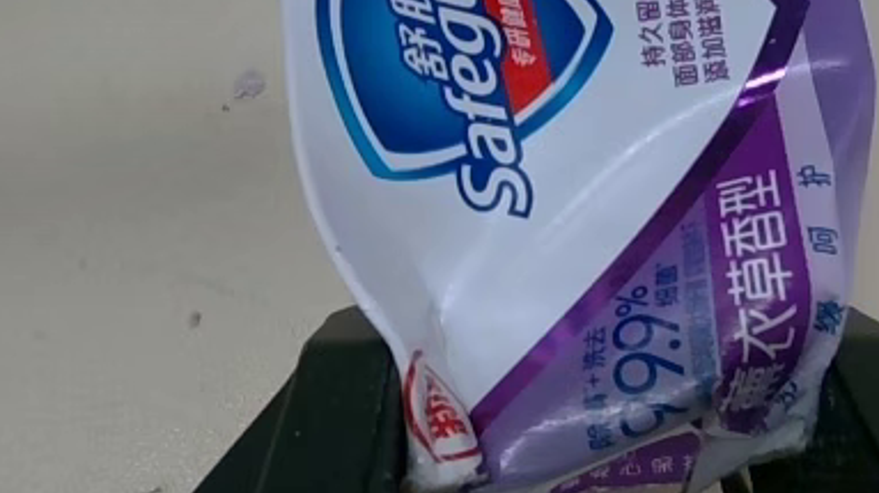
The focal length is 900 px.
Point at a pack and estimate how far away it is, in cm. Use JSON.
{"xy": [579, 67], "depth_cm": 8.5}
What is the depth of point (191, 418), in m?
0.104
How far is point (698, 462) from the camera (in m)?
0.077
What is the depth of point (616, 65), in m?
0.085
